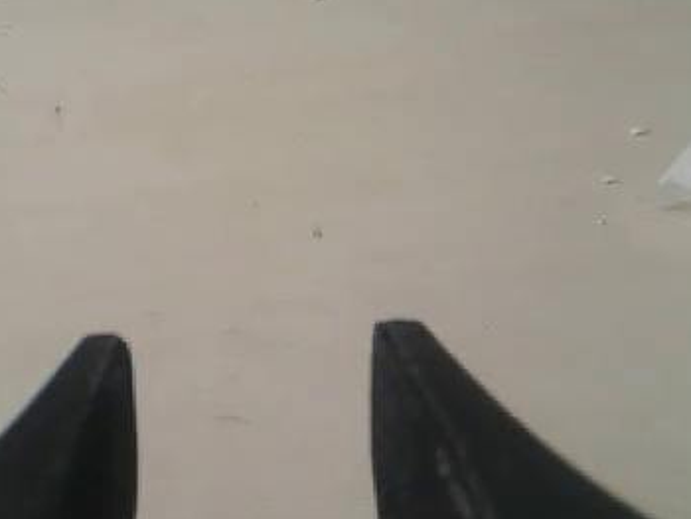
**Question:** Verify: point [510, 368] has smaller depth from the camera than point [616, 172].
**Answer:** yes

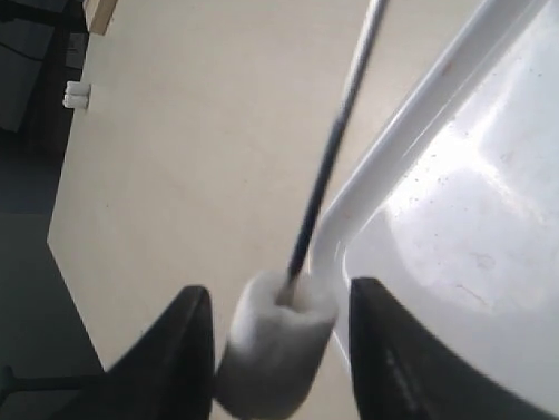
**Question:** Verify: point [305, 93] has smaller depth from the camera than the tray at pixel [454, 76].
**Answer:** no

